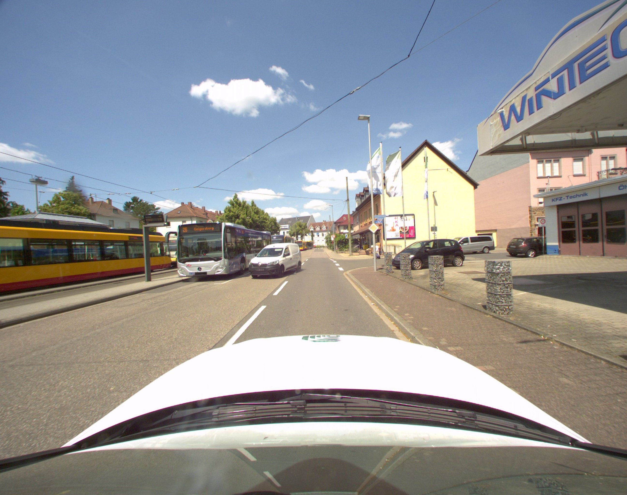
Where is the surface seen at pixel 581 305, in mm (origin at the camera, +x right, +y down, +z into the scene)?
(5145, 1141, 4584)

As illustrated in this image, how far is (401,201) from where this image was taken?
27559mm

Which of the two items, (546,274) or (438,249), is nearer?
(546,274)

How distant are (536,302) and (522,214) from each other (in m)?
32.1

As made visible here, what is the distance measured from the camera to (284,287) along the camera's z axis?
9.04m

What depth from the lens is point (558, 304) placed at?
4760mm

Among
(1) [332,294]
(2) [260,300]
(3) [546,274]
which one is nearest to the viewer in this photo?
(2) [260,300]

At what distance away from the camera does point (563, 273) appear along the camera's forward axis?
27.0 ft

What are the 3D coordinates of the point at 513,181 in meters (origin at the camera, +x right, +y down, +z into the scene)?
(25.12, -8.21, 30.11)

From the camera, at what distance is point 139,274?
16445 millimetres

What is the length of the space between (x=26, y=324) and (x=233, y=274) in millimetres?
9251

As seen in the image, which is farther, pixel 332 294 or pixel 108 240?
pixel 108 240

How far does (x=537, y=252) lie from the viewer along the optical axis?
1823 cm

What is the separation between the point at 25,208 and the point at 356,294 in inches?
1799

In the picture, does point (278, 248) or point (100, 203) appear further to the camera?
point (100, 203)

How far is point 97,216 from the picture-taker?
176 feet

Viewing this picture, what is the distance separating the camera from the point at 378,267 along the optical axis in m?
15.3

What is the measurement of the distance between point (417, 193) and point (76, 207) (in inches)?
2355

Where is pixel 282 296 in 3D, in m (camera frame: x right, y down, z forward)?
(-1.09, 1.55, 7.30)

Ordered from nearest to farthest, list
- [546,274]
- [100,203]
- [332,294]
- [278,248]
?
[332,294] → [546,274] → [278,248] → [100,203]

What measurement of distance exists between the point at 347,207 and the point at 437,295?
24.8 metres

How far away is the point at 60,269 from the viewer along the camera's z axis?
11900 millimetres

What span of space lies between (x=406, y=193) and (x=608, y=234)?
15817 mm
